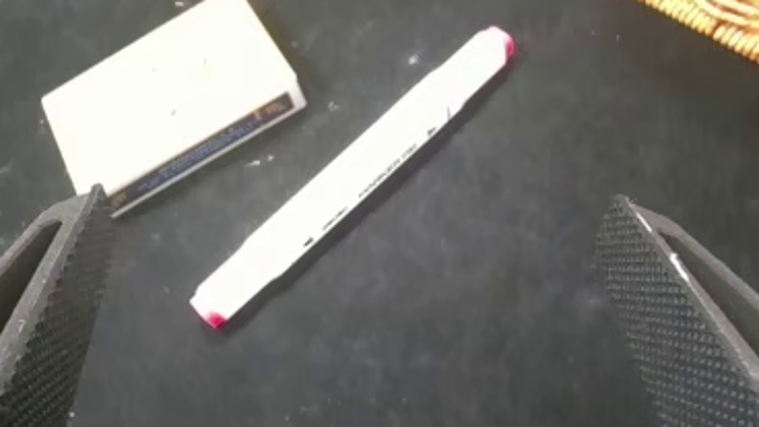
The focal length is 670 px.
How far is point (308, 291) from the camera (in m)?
0.237
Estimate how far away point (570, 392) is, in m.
0.202
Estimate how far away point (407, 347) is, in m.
0.220
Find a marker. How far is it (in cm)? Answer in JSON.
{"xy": [351, 176], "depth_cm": 23.7}
